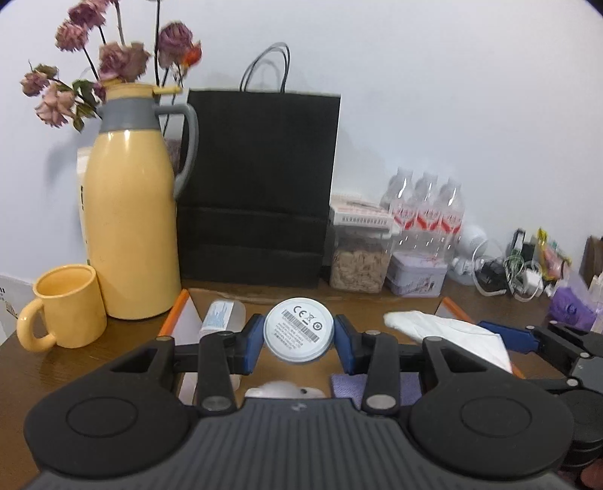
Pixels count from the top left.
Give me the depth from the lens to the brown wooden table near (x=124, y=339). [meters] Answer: Somewhere near 0.296 m.
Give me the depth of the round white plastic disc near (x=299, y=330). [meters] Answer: Somewhere near 0.129 m.
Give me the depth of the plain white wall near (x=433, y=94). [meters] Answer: Somewhere near 0.489 m.
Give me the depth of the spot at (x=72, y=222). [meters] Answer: Somewhere near 0.537 m.
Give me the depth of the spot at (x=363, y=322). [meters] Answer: Somewhere near 0.338 m.
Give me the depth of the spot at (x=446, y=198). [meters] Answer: Somewhere near 0.551 m.
